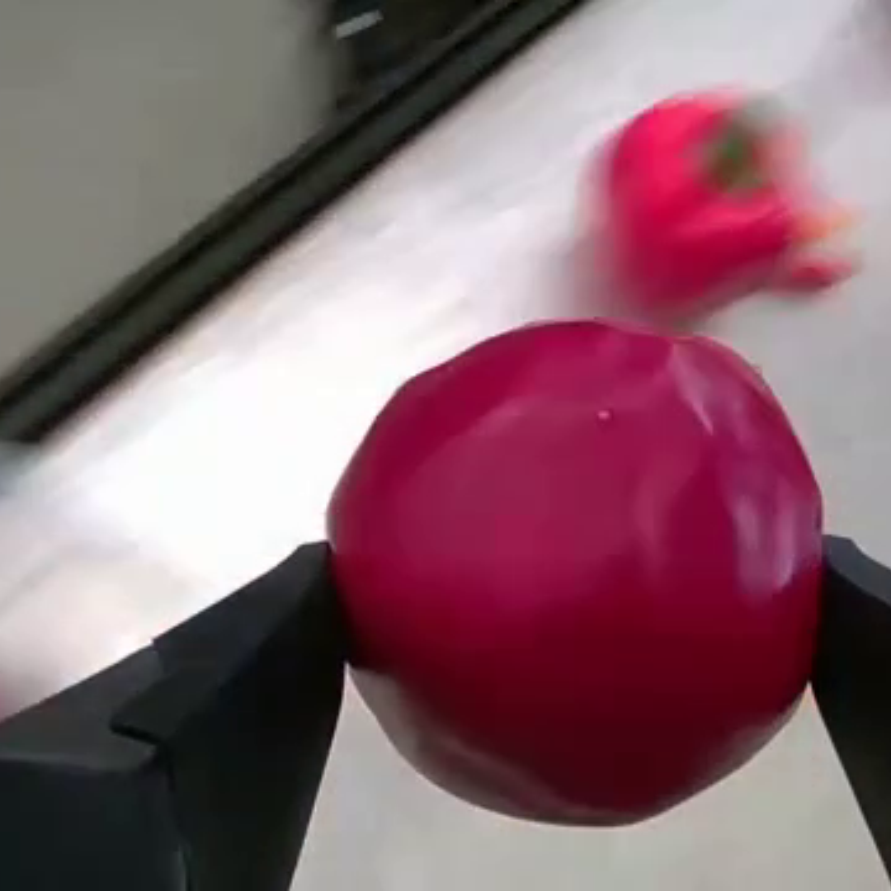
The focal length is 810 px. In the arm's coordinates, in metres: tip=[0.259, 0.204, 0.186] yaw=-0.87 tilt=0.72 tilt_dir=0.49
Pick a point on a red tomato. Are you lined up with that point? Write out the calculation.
Red tomato: at (575, 568)
Spot straight below the gripper: (575, 593)
Offset right in the picture ≈ -0.008 m
Offset up in the picture ≈ -0.003 m
Picture right, in the arm's axes = (cos(yaw), sin(yaw)) = (cos(-0.87), sin(-0.87)) = (0.645, -0.764)
Picture up, in the arm's axes = (-sin(yaw), cos(yaw)) = (0.764, 0.645)
Move = offset right × picture right + offset up × picture up = -0.008 × (0.645, -0.764) + (-0.003) × (0.764, 0.645) = (-0.007, 0.004) m
New position = tip + move = (0.259, 0.204) + (-0.007, 0.004) = (0.252, 0.208) m
Distance to move = √((-0.007)² + 0.004²) = 0.008 m
Lined up (within 0.02 m)? 0.008 < 0.02, so yes
